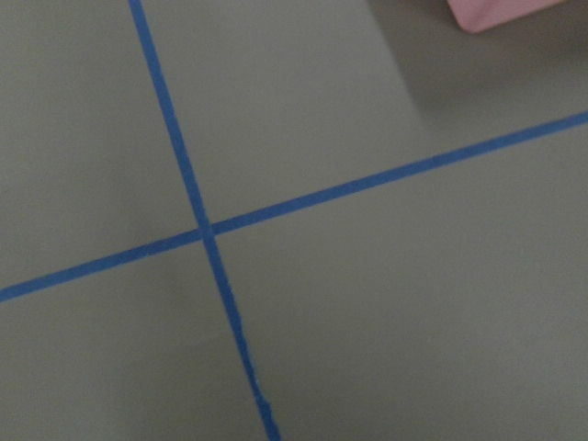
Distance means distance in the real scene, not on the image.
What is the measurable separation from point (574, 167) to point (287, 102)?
24.2 cm

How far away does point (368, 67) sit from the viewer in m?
0.354

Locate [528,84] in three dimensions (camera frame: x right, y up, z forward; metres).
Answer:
(0.195, 0.116, 0.354)

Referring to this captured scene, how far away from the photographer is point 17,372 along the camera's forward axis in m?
0.330

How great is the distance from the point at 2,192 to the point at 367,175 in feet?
0.963

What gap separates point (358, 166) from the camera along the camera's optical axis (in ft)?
1.138

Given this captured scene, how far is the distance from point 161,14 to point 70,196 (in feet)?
0.550

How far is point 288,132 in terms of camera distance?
0.348 metres

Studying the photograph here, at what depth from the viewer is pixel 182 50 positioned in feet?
1.158

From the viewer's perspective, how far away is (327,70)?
35.3 cm

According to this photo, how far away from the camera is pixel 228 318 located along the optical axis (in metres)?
0.335

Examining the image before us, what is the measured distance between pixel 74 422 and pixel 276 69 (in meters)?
0.321

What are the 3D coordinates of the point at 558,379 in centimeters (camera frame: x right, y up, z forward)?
(20.7, -12.3, 33.4)

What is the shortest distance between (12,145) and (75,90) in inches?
2.66

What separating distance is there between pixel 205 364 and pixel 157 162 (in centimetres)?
16.5

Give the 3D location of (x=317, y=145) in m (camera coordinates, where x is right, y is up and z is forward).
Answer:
(0.019, 0.063, 0.348)

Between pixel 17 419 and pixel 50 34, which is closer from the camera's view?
pixel 17 419

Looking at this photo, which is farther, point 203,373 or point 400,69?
point 400,69

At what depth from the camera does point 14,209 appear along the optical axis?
341 mm

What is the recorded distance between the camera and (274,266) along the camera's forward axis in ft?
1.114
